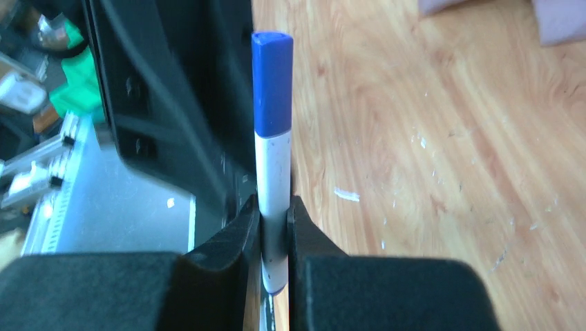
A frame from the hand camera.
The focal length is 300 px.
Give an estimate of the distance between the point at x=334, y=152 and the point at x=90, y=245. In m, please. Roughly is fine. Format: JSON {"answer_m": 0.47}
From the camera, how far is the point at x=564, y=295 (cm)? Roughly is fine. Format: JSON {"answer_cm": 24}
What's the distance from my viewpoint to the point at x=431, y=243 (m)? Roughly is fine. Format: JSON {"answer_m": 0.30}
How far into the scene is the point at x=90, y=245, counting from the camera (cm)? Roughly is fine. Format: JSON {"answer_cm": 53}
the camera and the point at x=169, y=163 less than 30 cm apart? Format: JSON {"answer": true}
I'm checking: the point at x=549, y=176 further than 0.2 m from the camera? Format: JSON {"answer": true}
